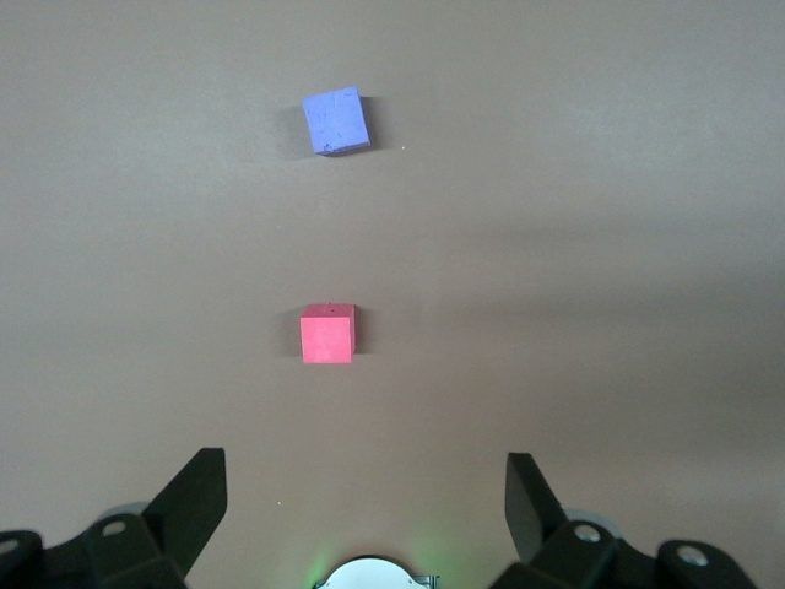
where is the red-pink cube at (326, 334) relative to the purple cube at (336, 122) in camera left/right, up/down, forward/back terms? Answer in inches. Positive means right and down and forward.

[-0.7, +9.3, +2.3]

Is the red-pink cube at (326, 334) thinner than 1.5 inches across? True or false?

false

